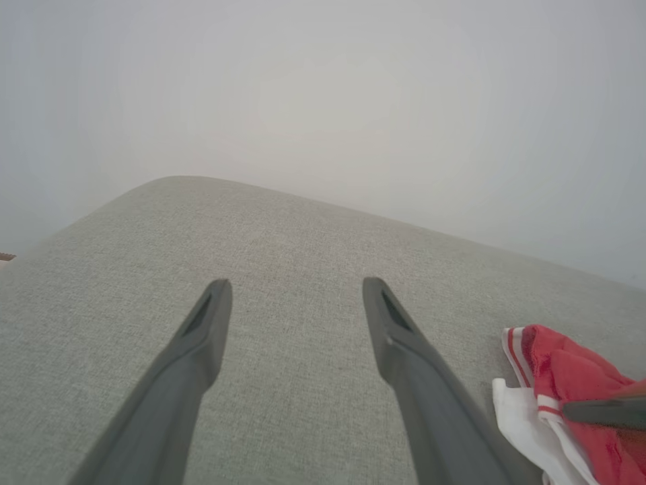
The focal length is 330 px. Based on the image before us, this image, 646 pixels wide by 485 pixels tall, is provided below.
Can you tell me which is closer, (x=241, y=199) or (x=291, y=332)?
(x=291, y=332)

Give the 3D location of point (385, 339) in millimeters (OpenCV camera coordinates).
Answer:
(15, 23, 82)

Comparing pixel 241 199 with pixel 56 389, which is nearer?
pixel 56 389

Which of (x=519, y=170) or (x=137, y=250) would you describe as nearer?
(x=137, y=250)

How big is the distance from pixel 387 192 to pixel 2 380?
0.576 meters

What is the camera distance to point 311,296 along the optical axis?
293 millimetres

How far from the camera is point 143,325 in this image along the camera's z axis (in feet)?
0.780

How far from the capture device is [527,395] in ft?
0.776

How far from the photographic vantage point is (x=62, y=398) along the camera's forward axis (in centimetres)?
18.7

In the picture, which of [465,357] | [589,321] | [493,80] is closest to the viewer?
[465,357]

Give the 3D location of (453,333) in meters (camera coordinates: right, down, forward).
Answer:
(0.109, 0.077, 0.287)

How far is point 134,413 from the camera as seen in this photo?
5.9cm

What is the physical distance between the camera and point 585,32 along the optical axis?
1.565 ft

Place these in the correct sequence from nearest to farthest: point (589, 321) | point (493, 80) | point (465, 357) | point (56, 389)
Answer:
1. point (56, 389)
2. point (465, 357)
3. point (589, 321)
4. point (493, 80)

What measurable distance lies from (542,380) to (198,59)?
24.80 inches

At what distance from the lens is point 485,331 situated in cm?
29.7

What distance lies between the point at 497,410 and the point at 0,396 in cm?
31.1

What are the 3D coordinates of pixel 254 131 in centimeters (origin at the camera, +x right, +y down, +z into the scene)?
(-12.7, -20.4, 59.9)

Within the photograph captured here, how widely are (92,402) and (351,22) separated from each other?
0.562 meters

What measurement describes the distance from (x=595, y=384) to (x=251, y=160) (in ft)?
1.869

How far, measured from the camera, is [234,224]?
1.234 feet

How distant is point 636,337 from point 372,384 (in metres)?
0.304

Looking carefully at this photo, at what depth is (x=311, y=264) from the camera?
33.2 cm
